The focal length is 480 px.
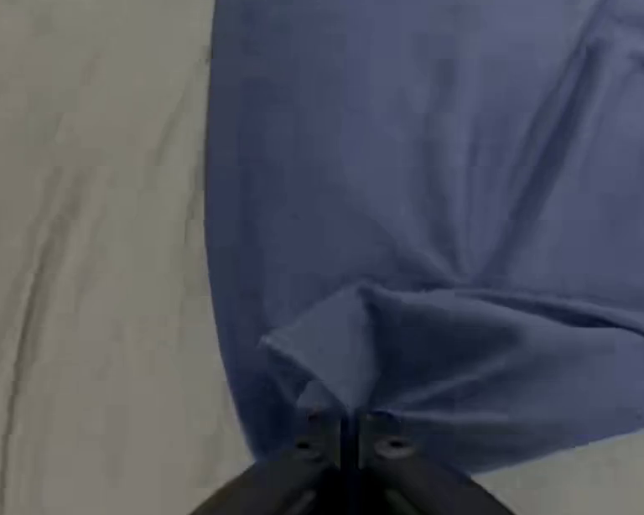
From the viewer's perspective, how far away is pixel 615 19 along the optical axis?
0.278 metres

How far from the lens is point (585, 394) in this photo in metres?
0.185

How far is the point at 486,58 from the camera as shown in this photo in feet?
0.807

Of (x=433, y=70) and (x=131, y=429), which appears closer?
(x=131, y=429)

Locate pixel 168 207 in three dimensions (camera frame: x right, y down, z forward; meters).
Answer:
(-0.060, -0.019, 0.180)

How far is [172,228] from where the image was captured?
0.177 m

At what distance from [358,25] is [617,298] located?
0.201m

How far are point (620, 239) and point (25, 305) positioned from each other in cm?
27.6

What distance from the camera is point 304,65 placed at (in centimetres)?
23.0

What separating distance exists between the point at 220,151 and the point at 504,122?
14.6cm

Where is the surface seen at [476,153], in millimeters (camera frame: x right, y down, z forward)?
(76, -51, 223)

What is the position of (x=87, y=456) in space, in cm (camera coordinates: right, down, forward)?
(-8.0, 6.9, 14.3)

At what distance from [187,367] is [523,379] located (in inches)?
5.09

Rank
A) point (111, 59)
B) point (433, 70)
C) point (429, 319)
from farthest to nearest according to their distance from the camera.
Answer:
point (433, 70) → point (111, 59) → point (429, 319)

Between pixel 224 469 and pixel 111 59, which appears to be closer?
pixel 224 469

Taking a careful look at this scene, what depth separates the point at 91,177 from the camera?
180 millimetres

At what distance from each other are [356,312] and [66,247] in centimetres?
11.3

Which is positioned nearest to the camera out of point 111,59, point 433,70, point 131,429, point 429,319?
point 131,429

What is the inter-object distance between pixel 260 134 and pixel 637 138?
0.222 metres

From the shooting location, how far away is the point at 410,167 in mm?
214

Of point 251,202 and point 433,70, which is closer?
point 251,202

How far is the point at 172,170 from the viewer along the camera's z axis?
18.6cm

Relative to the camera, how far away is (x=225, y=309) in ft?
0.568
